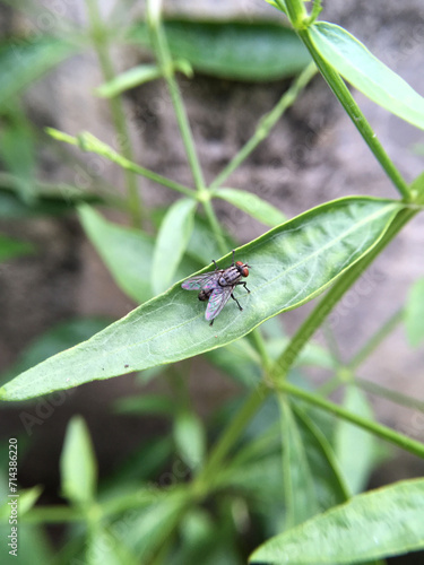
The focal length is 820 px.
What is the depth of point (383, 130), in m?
0.19
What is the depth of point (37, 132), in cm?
19.6
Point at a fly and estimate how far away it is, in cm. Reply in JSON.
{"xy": [218, 286], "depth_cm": 11.9}
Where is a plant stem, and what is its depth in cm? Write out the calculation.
Pixel: (294, 355)
Edge pixels: (197, 488), (409, 208)
Apparent size = sqrt((409 - 197)^2 + (488 - 208)^2) = 351 px
Real size ≈ 5.8 cm
Distance = focal length * real size / apparent size = 820 * 5.8 / 351 = 13.5 cm
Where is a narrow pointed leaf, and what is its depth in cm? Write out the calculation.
Pixel: (321, 460)
Edge pixels: (299, 403), (336, 503)
Apparent size = sqrt((336 - 299)^2 + (503 - 403)^2) = 107 px
Real size ≈ 1.8 cm
Distance = focal length * real size / apparent size = 820 * 1.8 / 107 = 13.8 cm
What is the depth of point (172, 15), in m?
0.18
